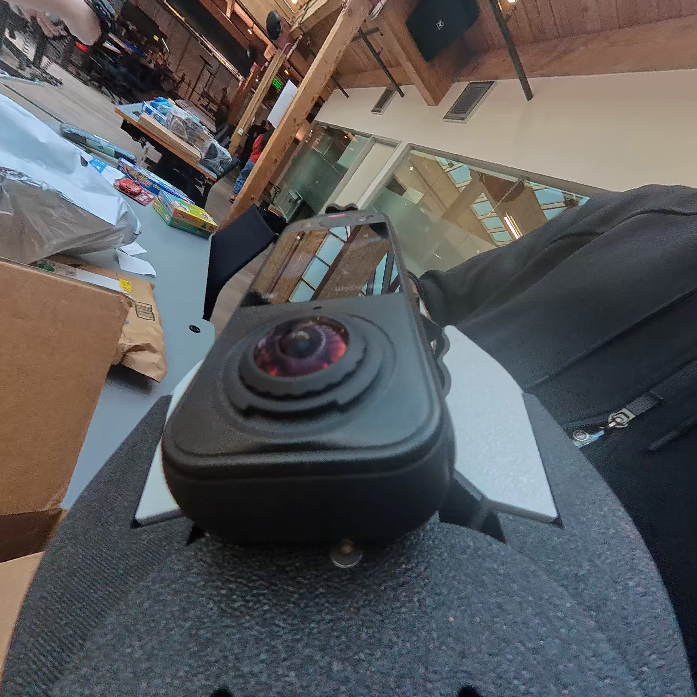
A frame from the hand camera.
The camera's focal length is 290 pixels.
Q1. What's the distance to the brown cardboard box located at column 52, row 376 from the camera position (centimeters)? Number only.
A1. 23

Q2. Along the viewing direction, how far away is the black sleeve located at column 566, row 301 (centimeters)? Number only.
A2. 26

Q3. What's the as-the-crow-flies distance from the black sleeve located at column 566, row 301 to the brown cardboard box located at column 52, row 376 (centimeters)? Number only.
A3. 44

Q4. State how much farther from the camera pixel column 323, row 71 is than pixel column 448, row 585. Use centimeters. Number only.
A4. 300

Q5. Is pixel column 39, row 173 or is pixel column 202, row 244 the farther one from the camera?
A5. pixel column 202, row 244

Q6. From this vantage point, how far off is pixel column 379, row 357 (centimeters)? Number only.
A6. 6

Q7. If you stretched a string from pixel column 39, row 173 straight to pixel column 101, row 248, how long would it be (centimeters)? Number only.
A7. 23

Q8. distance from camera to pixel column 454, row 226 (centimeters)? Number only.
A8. 315

